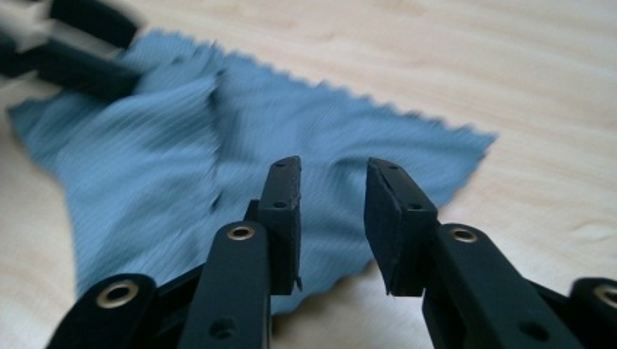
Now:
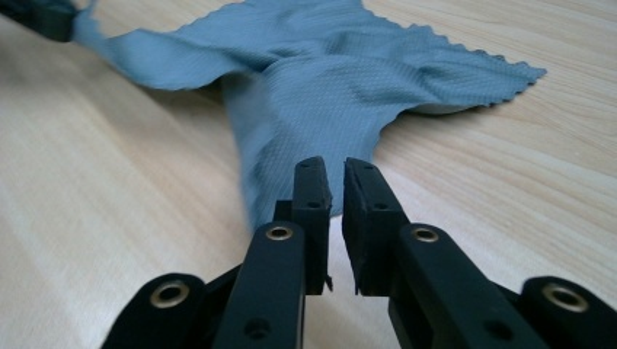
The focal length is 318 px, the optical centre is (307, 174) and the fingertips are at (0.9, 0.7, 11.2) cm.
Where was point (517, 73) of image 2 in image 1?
[461, 145]
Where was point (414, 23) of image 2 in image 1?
[323, 79]
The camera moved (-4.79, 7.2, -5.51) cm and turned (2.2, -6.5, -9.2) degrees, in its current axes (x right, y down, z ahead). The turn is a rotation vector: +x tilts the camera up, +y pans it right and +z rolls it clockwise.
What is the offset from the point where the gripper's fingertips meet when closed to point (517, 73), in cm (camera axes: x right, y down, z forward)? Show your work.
Match in image 1: (461, 145)
Lens distortion: small
Corrected for the turn = (461, 145) rotated by (-2.2, 6.5, 9.2) degrees = (510, 185)
Disparity in y = 185 − 73 = 112 px
Pixels from centre = 185 − 174 = 11 px
Depth = (focal length × move down − pixels from centre × move ahead) ÷ disparity = (318 × 7.2 − 11 × (-5.51)) ÷ 112 = (2289.6 − (-60.61)) ÷ 112 = 2350.21 ÷ 112 = 21.0 cm
Right of the camera = (x − centre x) × depth ÷ focal length = (517 − 307) × 21.0 ÷ 318 = 13.9 cm
Down from the camera = (y − centre y) × depth ÷ focal length = (73 − 174) × 21.0 ÷ 318 = -6.7 cm
Offset = (right, down, depth) − fingertips = (13.9, -6.7, 21.0) − (0.9, 0.7, 11.2) = (13.0, -7.4, 9.8) cm
Between the fingers? no
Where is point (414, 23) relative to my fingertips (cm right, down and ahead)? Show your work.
Match in image 1: (323, 79)
Lens distortion: small
Corrected for the turn = (323, 79) rotated by (-2.2, 6.5, 9.2) degrees = (373, 97)
Disparity in y = 97 − 23 = 74 px
Pixels from centre = 97 − 174 = -77 px
Depth = (focal length × move down − pixels from centre × move ahead) ÷ disparity = (318 × 7.2 − (-77) × (-5.51)) ÷ 74 = (2289.6 − 424.27) ÷ 74 = 1865.33 ÷ 74 = 25.2 cm
Right of the camera = (x − centre x) × depth ÷ focal length = (414 − 307) × 25.2 ÷ 318 = 8.5 cm
Down from the camera = (y − centre y) × depth ÷ focal length = (23 − 174) × 25.2 ÷ 318 = -12.0 cm
Offset = (right, down, depth) − fingertips = (8.5, -12.0, 25.2) − (0.9, 0.7, 11.2) = (7.6, -12.7, 14.0) cm
Between the fingers? no
